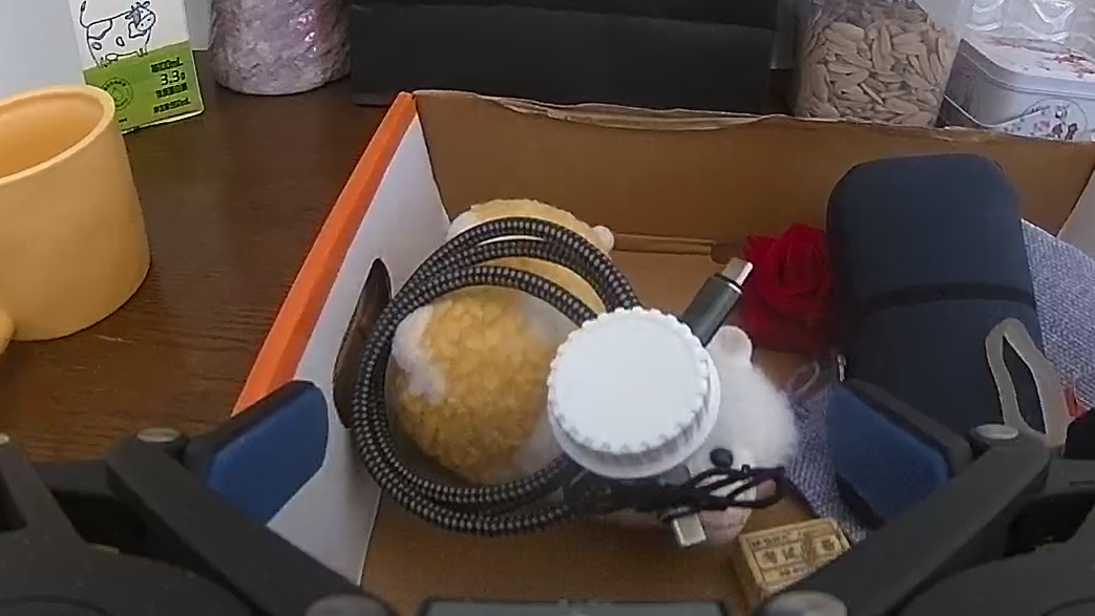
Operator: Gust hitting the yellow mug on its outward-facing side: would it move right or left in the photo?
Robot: right
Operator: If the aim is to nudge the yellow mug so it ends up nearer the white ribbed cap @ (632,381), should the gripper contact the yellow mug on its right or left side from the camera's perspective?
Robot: left
